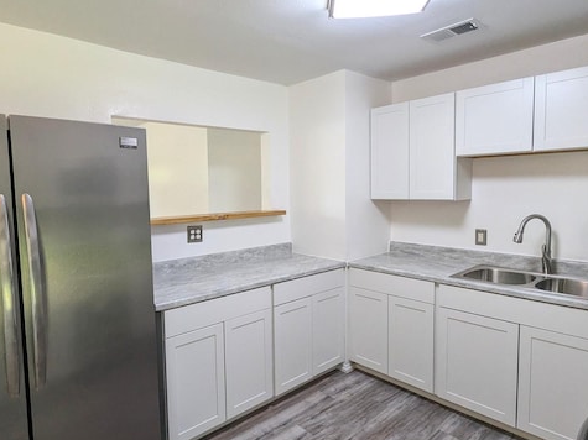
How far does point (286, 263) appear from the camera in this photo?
281 cm

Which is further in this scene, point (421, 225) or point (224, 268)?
point (421, 225)

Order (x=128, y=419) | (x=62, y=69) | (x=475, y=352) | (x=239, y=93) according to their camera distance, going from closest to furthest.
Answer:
(x=128, y=419)
(x=62, y=69)
(x=475, y=352)
(x=239, y=93)

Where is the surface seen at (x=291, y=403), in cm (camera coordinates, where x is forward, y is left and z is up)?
(247, 3, -125)

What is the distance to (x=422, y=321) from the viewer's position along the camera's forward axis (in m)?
2.47

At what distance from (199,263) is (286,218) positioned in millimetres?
943

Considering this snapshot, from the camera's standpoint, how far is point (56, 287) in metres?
1.29

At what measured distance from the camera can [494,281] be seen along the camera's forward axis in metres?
2.69

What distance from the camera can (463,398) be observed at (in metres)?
2.34

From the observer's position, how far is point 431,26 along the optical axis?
205 cm

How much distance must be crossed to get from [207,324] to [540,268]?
7.13 ft

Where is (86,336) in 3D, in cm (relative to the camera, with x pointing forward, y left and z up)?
(137, 83, -46)

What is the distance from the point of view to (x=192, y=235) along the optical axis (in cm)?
254

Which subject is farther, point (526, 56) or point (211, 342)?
point (526, 56)

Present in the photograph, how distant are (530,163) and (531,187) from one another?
0.52ft

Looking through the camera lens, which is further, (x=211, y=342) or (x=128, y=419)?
(x=211, y=342)

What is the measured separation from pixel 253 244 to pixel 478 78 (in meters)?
2.08

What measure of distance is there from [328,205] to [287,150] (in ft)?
2.13

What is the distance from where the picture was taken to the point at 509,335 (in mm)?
2122

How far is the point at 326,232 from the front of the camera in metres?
2.96

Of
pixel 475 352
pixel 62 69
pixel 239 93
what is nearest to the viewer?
pixel 62 69

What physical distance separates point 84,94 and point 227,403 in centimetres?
199

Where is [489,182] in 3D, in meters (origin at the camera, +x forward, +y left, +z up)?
(2.74, -1.41, 0.28)
